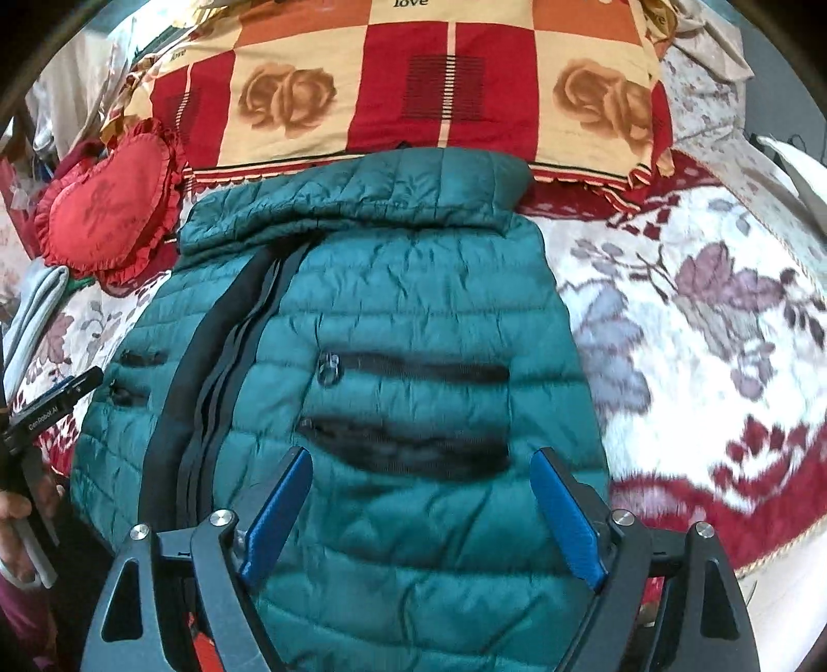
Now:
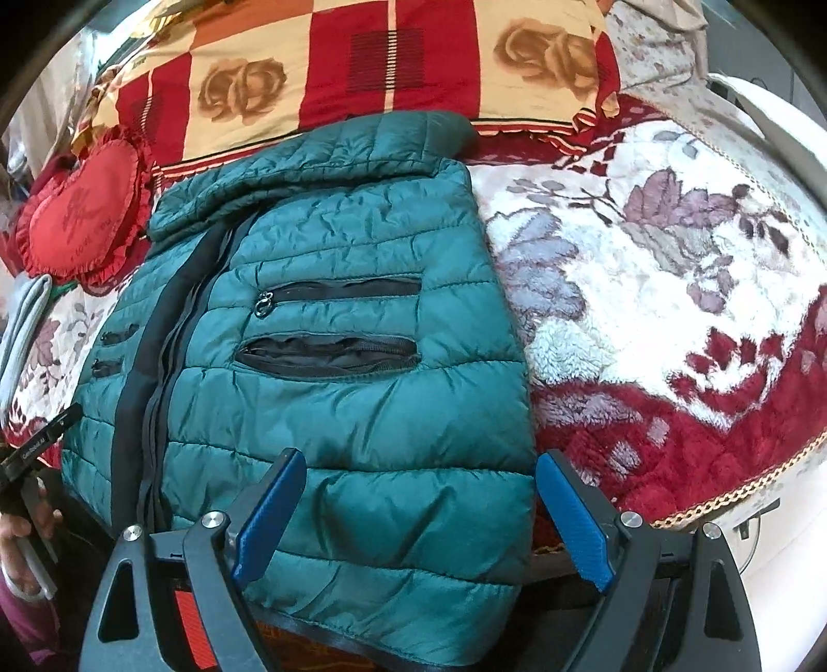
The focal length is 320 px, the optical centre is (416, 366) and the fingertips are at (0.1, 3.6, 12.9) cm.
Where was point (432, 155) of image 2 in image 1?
[502, 209]
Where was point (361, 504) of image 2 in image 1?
[453, 605]
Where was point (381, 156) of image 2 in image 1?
[450, 203]
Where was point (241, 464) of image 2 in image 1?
[307, 548]
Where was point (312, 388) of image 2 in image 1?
[397, 486]
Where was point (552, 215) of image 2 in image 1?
[617, 290]
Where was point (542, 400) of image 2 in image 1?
[608, 495]
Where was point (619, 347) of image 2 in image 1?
[673, 439]
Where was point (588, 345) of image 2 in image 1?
[649, 439]
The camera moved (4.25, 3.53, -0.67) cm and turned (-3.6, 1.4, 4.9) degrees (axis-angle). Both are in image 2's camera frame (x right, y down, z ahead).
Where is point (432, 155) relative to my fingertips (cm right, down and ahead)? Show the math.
Match in image 1: (502, 209)
Lens distortion: too large to triangulate
Depth ≈ 24.8 cm
Right of the camera ≈ 1.4 cm
Down from the camera ≈ -19.4 cm
Offset = (right, down, depth) − fingertips = (1.4, -19.4, 24.8) − (0.1, 3.6, 12.9) = (1.3, -23.0, 11.9) cm
If I closed now, would that point be between the fingertips? no
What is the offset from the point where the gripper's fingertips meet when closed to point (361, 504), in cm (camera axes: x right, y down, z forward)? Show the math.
Match in image 1: (453, 605)
Lens distortion: too large to triangulate
Depth ≈ 11.8 cm
Right of the camera ≈ -2.2 cm
Down from the camera ≈ 5.5 cm
Offset = (right, down, depth) − fingertips = (-2.2, 5.5, 11.8) − (0.1, 3.6, 12.9) = (-2.3, 1.9, -1.1) cm
If I closed now, would that point be between the fingertips? maybe
